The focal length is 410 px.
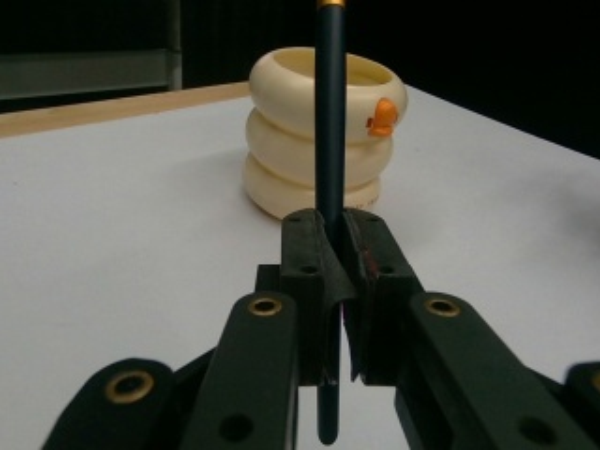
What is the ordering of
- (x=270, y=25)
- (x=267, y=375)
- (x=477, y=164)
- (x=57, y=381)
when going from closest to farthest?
(x=267, y=375) < (x=57, y=381) < (x=477, y=164) < (x=270, y=25)

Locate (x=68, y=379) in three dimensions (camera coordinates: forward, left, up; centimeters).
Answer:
(16.9, 9.8, -6.6)

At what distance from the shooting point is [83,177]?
294mm

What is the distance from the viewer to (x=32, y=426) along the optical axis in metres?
0.151

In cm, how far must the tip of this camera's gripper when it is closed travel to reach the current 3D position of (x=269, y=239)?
15.7

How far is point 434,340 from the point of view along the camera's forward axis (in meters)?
0.063

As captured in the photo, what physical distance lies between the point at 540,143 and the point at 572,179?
0.310 feet

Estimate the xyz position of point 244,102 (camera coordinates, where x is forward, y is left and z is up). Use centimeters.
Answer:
(46.9, 6.4, 14.2)

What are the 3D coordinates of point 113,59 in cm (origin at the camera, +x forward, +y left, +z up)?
(154.3, 72.0, 64.0)

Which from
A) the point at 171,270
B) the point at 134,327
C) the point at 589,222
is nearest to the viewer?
the point at 134,327

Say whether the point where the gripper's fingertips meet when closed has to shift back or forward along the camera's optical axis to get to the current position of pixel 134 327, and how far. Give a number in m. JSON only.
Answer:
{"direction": "forward", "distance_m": 0.082}

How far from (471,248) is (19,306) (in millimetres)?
283

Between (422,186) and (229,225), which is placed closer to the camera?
(229,225)

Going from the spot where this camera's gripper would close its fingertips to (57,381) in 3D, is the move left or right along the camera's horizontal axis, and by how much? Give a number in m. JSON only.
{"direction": "left", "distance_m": 0.109}

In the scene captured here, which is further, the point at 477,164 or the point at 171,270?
the point at 477,164

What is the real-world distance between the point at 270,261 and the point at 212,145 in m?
0.163

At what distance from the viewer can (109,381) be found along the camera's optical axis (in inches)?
2.20

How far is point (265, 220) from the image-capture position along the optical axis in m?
0.285

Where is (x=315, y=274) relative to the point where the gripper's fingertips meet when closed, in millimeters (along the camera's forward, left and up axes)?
(-37, 4, -2)

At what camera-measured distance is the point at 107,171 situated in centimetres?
30.6

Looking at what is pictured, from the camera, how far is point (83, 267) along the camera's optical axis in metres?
0.222

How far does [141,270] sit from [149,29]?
1.646 m

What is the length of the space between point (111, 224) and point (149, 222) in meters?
0.023

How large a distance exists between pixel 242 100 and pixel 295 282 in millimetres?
430

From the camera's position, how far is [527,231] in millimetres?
330

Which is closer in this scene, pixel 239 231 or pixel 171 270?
pixel 171 270

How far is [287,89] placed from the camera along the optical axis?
0.232 meters
